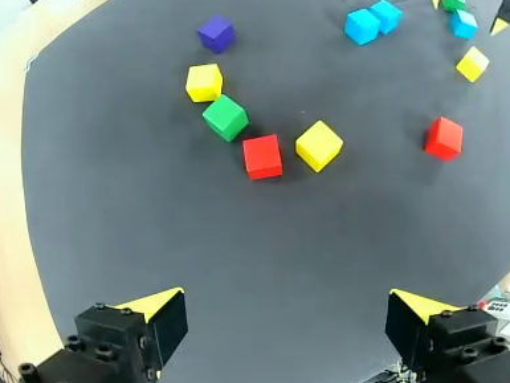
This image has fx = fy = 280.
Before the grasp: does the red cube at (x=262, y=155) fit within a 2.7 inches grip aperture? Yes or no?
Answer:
Yes.
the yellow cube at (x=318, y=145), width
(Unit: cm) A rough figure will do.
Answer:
4 centimeters.
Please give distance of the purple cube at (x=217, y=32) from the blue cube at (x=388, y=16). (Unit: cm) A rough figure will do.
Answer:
21 centimeters.
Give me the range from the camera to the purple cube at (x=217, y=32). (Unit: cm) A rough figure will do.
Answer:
28 centimeters.
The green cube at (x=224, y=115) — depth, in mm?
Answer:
250 millimeters.
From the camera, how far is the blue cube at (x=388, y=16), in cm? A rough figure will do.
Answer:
28 centimeters.
